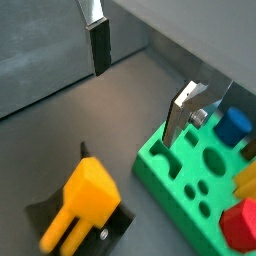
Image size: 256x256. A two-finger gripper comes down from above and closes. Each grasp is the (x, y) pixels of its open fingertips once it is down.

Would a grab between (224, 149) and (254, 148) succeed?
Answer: No

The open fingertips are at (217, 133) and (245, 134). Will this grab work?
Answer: Yes

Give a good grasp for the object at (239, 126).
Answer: [[213, 119], [242, 149]]

